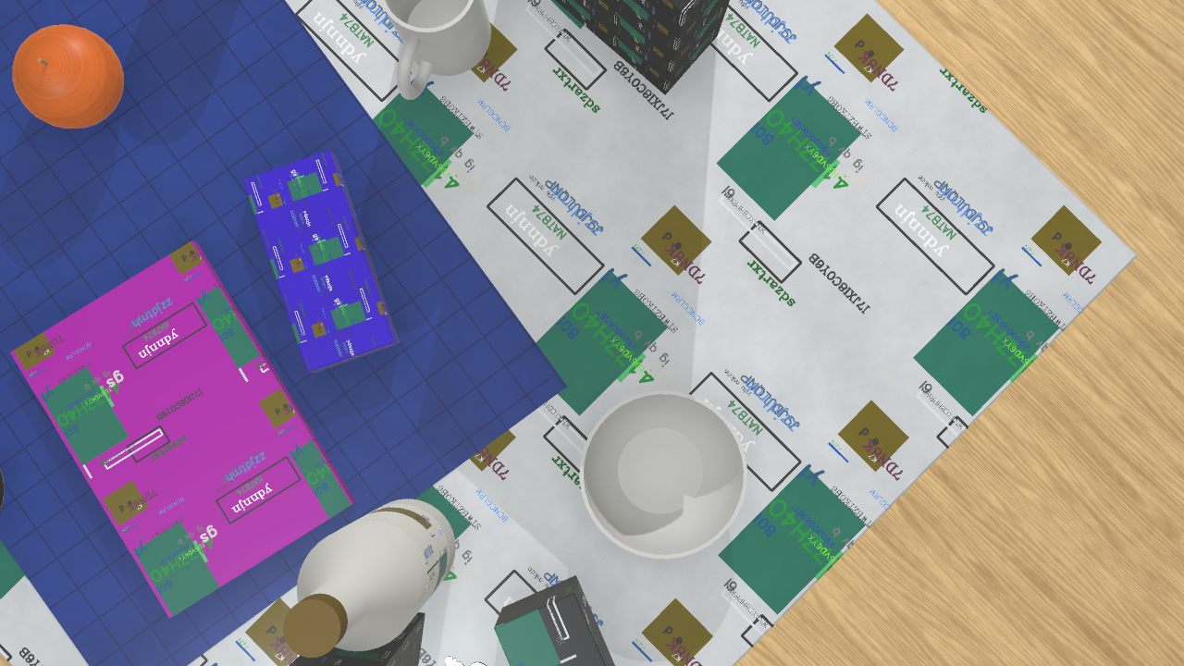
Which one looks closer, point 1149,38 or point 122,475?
point 122,475

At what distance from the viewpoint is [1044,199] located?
0.902 meters

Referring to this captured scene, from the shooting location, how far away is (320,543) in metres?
0.702

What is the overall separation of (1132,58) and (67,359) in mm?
1549

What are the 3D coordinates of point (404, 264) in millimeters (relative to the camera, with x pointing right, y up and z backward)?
(-149, 55, -900)

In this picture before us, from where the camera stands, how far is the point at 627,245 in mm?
901

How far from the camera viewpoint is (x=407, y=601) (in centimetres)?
69.1

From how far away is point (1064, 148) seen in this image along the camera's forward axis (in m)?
1.713

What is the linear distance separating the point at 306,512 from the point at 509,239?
0.265 metres

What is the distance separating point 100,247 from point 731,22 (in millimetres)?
534

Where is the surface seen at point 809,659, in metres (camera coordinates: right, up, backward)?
(0.322, -0.484, -1.676)

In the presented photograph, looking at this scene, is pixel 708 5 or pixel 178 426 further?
pixel 178 426

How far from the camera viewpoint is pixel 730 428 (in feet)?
2.799

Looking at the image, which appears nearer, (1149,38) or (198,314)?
(198,314)

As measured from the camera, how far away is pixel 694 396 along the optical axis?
0.854 m

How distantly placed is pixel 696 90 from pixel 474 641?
18.50 inches

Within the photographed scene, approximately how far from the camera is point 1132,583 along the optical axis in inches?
66.18
